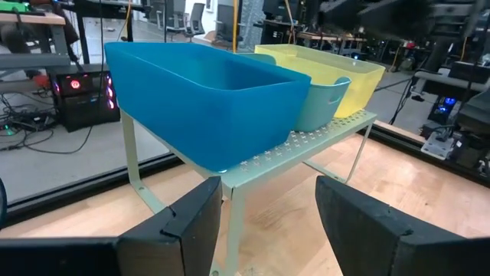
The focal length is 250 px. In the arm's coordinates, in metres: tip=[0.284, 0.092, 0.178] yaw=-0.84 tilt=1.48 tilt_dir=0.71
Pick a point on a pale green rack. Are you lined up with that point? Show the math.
Pale green rack: pixel (306, 149)
Spot straight below the gripper: below the picture
Offset right in the picture ≈ 0.061 m
Offset up in the picture ≈ 0.136 m
Picture right, in the arm's axes = (cos(yaw), sin(yaw)) = (cos(-0.84), sin(-0.84)) = (0.667, -0.745)
Picture up, in the arm's axes = (-sin(yaw), cos(yaw)) = (0.745, 0.667)
Move = offset right * picture right + offset up * picture up = 0.061 * (0.667, -0.745) + 0.136 * (0.745, 0.667) = (0.142, 0.045) m
Target = tip + move = (0.284, 0.092) + (0.142, 0.045) = (0.426, 0.137) m
Length of the move = sqrt(0.142^2 + 0.045^2) = 0.149 m
Lined up (within 0.02 m)? 0.149 >= 0.02, so no
